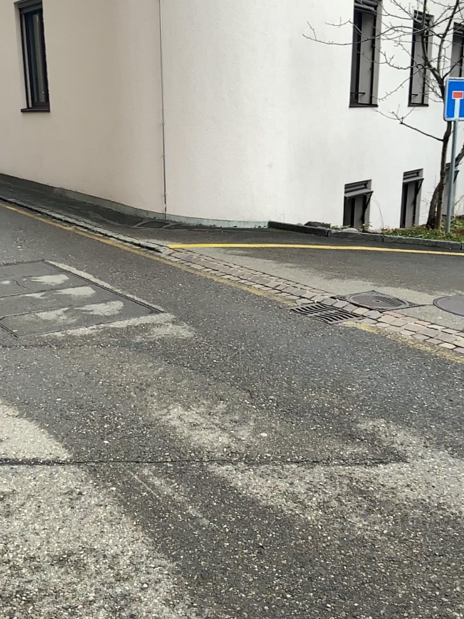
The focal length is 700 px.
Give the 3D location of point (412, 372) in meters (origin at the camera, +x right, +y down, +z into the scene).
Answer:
(1.13, 0.39, 4.42)

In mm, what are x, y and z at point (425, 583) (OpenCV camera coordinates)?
(658, 933, 2410)

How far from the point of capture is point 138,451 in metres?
3.23

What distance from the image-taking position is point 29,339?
4677 millimetres

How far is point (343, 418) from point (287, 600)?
151 cm

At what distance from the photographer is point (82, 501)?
110 inches

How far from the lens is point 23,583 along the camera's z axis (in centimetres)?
230

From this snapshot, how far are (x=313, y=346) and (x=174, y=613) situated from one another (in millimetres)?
2850

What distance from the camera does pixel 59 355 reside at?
439 centimetres

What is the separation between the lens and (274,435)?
346 centimetres

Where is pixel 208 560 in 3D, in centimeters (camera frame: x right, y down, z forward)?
(-8, 88, 247)

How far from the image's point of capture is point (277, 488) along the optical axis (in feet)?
9.77

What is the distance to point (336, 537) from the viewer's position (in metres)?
2.65

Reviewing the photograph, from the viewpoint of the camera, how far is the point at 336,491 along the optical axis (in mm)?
2970
